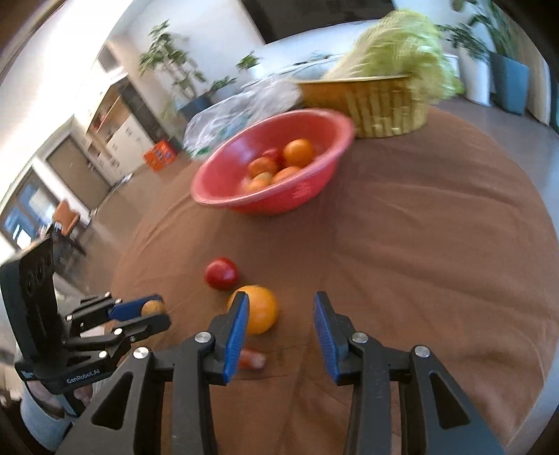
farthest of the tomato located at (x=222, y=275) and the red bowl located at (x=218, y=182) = red bowl
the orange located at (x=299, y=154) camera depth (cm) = 24.3
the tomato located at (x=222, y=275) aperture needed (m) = 0.031
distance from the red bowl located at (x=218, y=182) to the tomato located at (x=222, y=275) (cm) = 13.7
